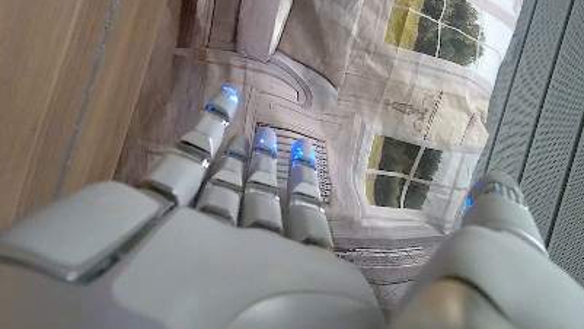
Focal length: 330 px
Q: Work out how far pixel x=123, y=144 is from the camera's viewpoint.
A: 62.8 centimeters, roughly.
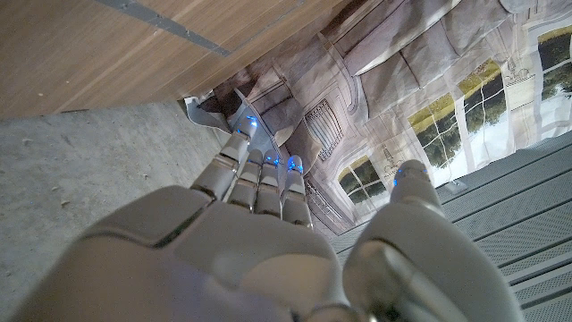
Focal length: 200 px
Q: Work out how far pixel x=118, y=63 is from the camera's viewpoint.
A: 27.4 centimeters, roughly.
